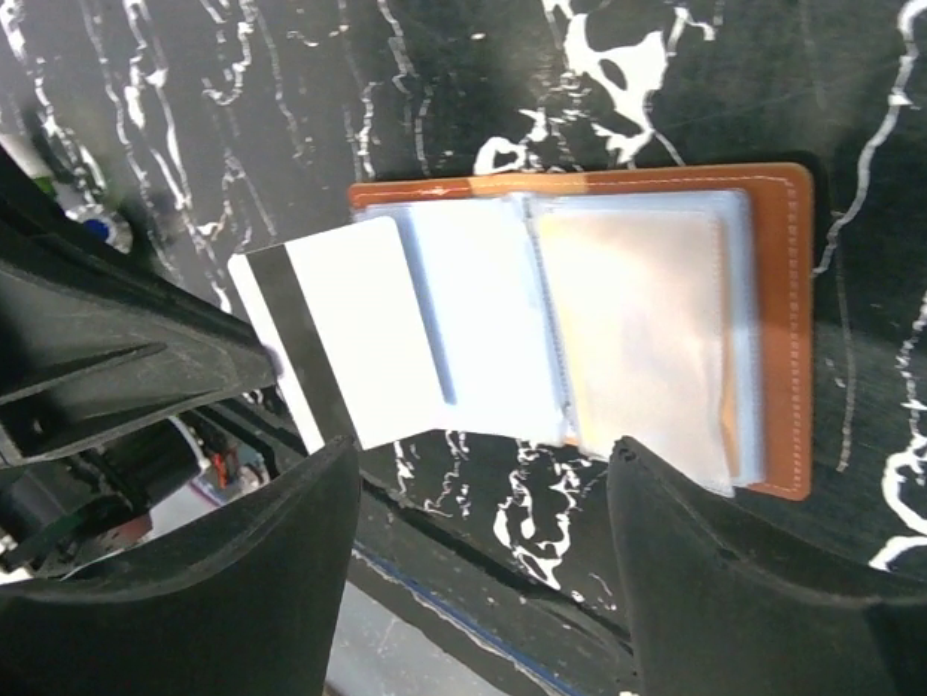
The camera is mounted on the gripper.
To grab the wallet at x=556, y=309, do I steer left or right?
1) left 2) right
2

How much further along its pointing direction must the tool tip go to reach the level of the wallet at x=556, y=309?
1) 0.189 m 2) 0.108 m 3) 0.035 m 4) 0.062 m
4

